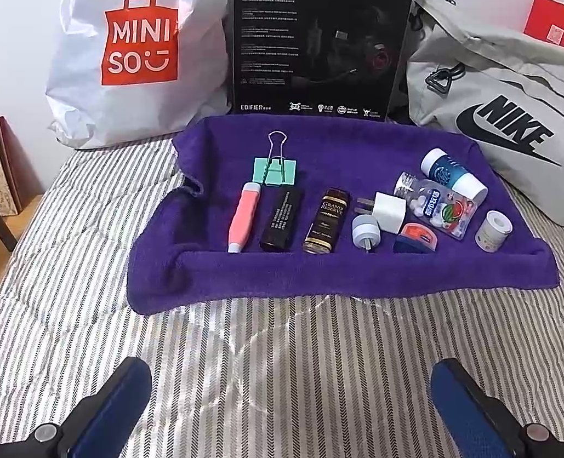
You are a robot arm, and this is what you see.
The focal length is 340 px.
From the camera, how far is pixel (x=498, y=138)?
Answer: 34.3 centimetres.
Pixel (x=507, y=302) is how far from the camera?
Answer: 25.1 centimetres.
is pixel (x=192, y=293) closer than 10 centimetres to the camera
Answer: No.
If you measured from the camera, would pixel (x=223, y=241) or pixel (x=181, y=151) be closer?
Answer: Pixel (x=223, y=241).
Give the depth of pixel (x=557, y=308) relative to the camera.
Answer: 24.4 centimetres.
